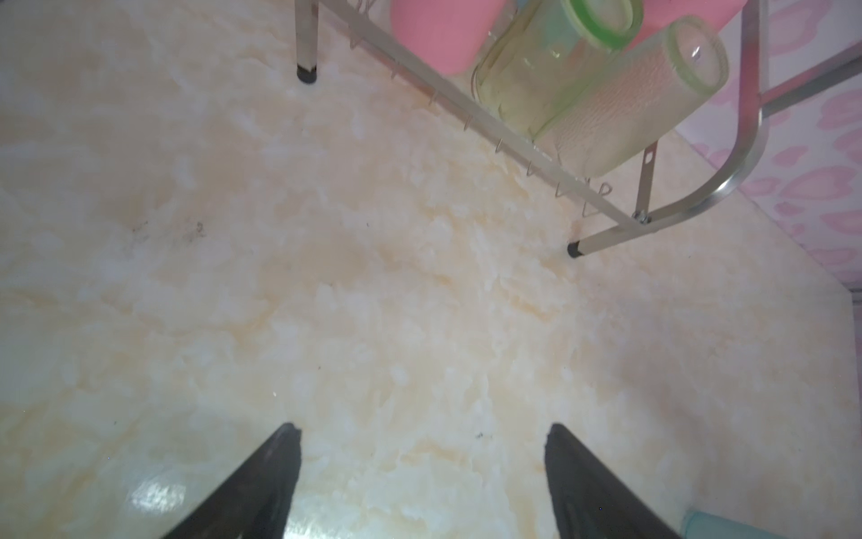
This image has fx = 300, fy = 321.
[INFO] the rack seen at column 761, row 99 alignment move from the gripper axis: right 24.8 centimetres / up 9.2 centimetres
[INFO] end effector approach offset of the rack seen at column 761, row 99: 17.9 centimetres
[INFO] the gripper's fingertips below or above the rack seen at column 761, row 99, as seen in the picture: below
